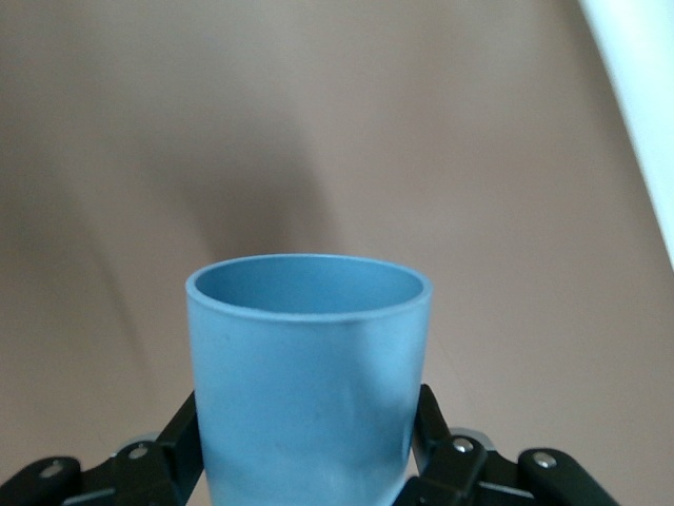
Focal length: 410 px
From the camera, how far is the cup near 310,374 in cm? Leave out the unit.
11.0
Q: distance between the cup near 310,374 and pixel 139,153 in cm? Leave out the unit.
28.8
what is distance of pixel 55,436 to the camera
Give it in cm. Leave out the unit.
32.1
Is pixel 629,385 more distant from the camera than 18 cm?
yep
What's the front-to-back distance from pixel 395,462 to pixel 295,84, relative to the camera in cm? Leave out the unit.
20.2
